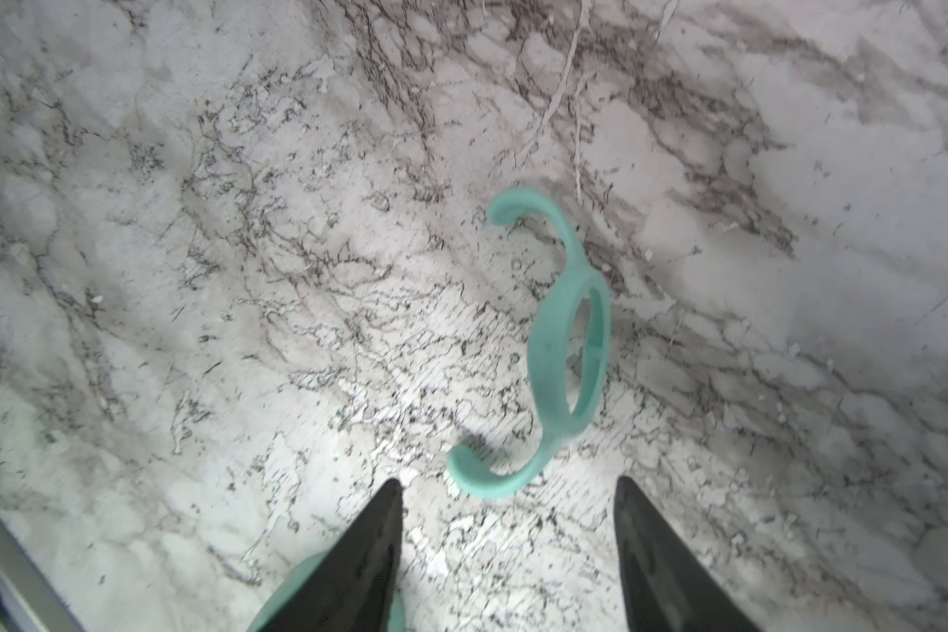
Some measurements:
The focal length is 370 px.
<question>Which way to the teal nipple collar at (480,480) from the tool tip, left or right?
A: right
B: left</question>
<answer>B: left</answer>
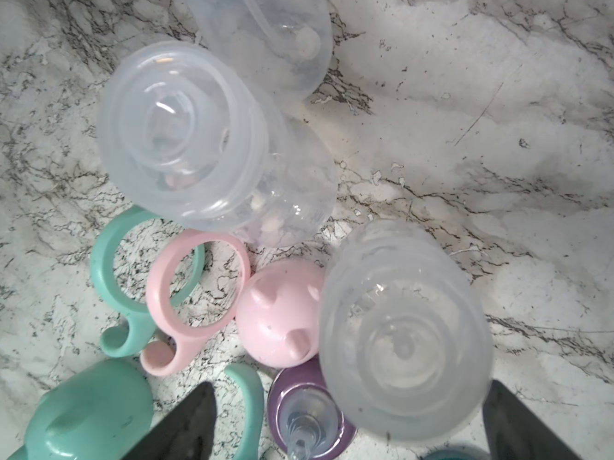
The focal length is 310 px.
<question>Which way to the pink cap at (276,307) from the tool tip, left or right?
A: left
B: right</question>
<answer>A: left</answer>
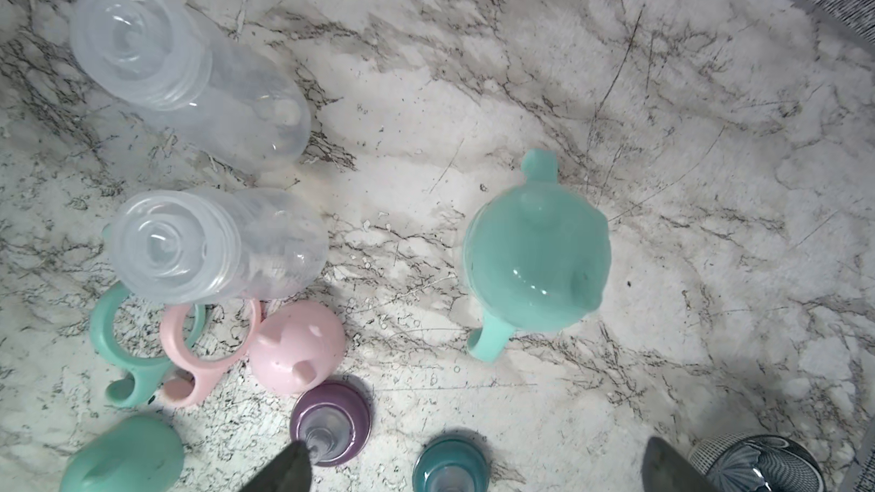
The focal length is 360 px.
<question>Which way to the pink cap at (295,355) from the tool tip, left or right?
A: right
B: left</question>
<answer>B: left</answer>
